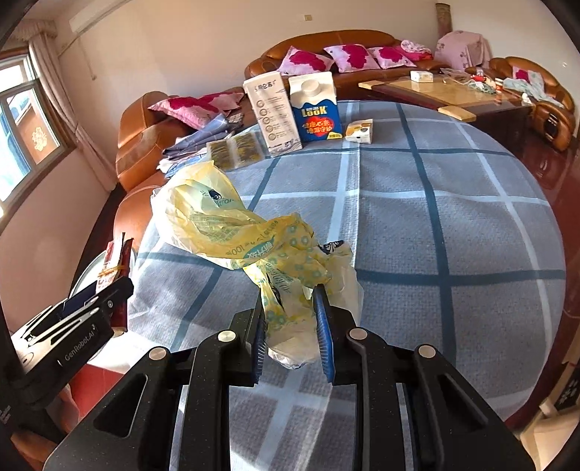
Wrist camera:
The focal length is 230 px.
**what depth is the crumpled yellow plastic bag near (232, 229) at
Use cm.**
Approx. 11 centimetres.

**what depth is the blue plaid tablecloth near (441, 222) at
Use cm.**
Approx. 19 centimetres.

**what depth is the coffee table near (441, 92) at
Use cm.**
Approx. 90 centimetres.

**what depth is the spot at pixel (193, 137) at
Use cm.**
Approx. 100 centimetres.

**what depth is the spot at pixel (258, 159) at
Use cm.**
Approx. 35 centimetres.

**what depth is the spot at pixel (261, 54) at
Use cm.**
Approx. 199 centimetres.

